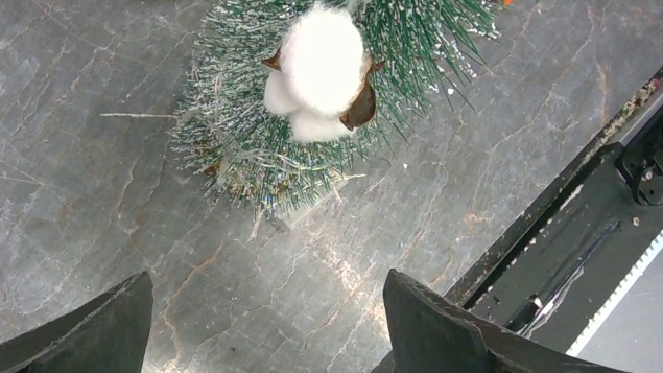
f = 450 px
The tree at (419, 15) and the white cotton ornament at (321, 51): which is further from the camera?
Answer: the tree
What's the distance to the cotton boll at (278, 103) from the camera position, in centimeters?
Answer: approx. 17 centimeters
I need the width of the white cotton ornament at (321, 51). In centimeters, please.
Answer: approx. 3 centimeters
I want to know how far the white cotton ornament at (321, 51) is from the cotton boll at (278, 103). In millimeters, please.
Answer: approx. 32 millimeters
